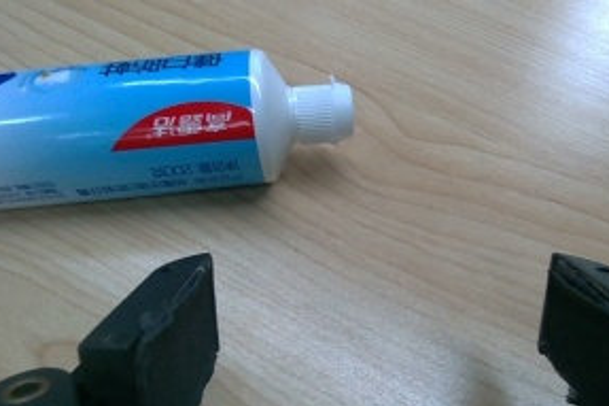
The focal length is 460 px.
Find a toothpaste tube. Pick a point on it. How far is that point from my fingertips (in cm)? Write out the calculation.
Where the fingertips would meet: pixel (375, 281), depth ≈ 11.2 cm
Toothpaste tube: pixel (185, 122), depth ≈ 11.9 cm
Ahead = object depth - fingertip depth = 11.9 - 11.2 = 0.7 cm
Right of the fingertips ≈ -4.9 cm
Down from the fingertips ≈ -4.1 cm
Straight-line distance = √(ahead² + right² + down²) = √(0.7² + (-4.9)² + (-4.1)²) = 6.4 cm
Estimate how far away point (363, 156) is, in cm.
15.7
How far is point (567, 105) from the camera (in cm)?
17.3
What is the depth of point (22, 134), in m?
0.118
